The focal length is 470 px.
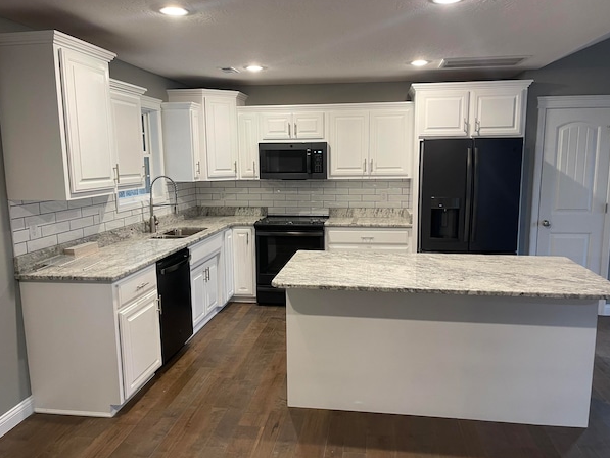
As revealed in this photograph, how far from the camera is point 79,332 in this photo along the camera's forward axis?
9.02 feet

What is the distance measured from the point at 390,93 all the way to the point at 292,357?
10.9ft

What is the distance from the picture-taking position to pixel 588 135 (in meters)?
4.48

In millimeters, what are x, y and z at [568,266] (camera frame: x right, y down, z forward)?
(1625, 230, 2888)

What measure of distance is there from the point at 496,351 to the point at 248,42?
2569 millimetres

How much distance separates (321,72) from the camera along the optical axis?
175 inches

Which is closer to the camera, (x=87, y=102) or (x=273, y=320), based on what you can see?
(x=87, y=102)

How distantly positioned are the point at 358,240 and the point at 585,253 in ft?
7.34

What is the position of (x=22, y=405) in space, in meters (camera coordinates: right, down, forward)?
(-1.69, 1.06, 2.77)

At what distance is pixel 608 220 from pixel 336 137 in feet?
9.10

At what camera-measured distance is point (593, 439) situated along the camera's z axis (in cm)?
256

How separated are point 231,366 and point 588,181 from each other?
3.76 metres

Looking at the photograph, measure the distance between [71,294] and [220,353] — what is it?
1367 millimetres

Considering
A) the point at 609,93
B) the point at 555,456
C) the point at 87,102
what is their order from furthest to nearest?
1. the point at 609,93
2. the point at 87,102
3. the point at 555,456

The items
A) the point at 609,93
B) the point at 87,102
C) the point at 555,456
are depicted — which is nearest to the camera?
the point at 555,456

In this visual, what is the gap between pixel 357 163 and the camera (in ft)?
16.2

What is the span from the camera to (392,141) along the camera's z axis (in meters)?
4.85

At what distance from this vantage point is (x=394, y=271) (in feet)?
9.02

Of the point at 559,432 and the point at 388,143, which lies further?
the point at 388,143

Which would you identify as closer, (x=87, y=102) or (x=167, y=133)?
(x=87, y=102)

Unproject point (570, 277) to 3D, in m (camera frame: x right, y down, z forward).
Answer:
(1.48, 0.27, 2.61)

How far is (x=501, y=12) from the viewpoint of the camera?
266cm

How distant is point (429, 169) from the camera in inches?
173
